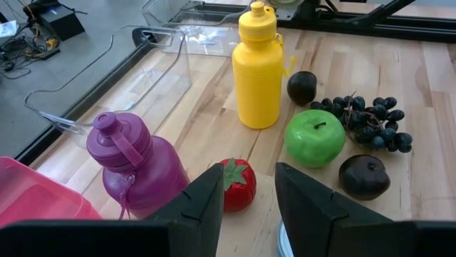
Check whether the end effector's approach axis comes within 4.3 centimeters of the purple bottle at pixel (144,175). True or false?
Answer:
false
Is the can on the left or right of the gripper as seen in the photo?
Answer:
right
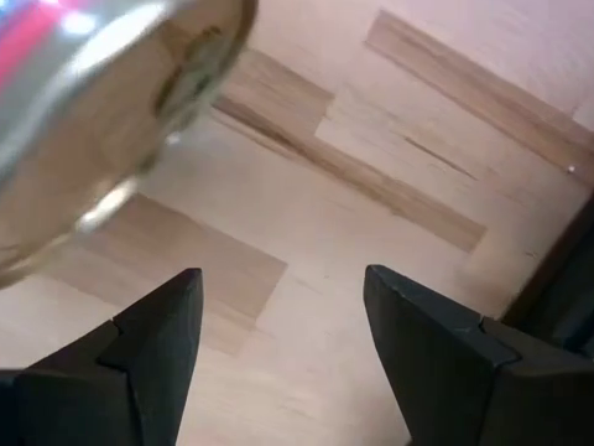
Is the blue-and-red labelled can on the left or right of the gripper as seen in the photo?
Answer:
left
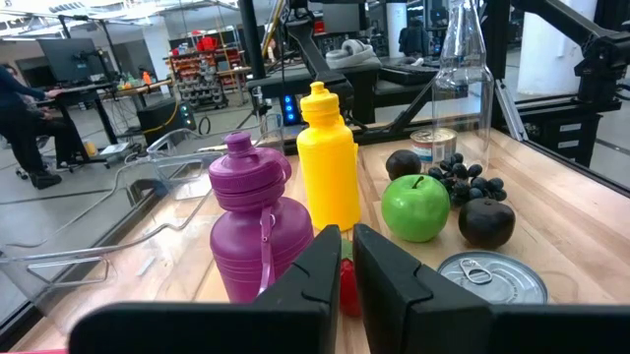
Is the purple bottle at pixel (261,234) on the left or right of the gripper as seen in the photo?
Answer:
left
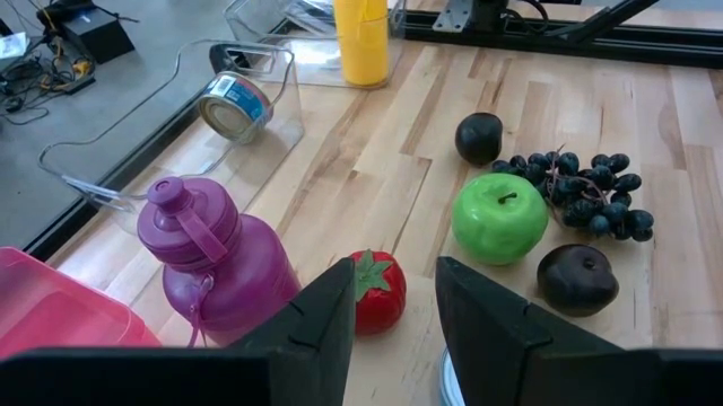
Is the purple bottle on the left or right of the gripper as seen in the photo?
Answer:
left
